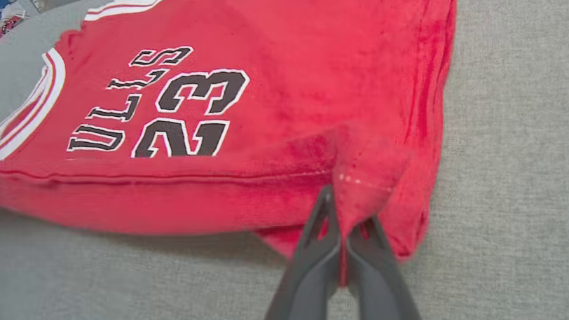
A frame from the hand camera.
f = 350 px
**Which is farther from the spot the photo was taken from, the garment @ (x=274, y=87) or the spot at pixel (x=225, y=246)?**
The garment @ (x=274, y=87) is deeper.

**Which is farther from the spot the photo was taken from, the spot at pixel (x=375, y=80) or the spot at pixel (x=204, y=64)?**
The spot at pixel (x=204, y=64) is deeper.

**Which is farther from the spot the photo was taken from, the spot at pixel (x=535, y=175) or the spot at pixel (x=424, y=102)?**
The spot at pixel (x=424, y=102) is deeper.

